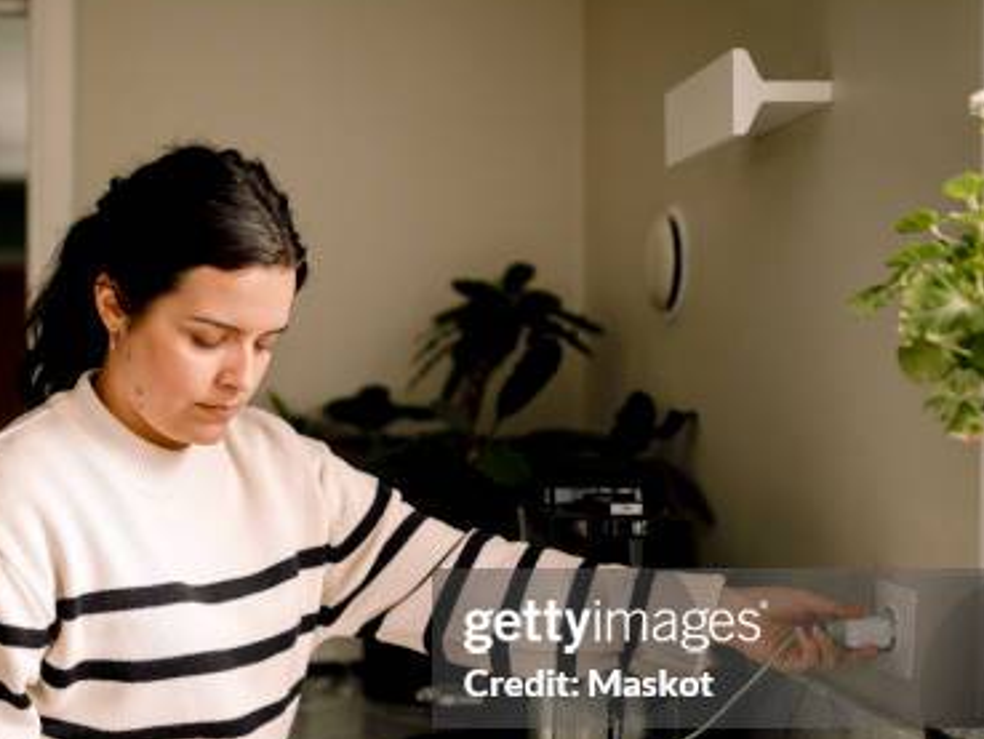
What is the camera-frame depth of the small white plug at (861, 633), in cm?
128.4
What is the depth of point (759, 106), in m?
1.48
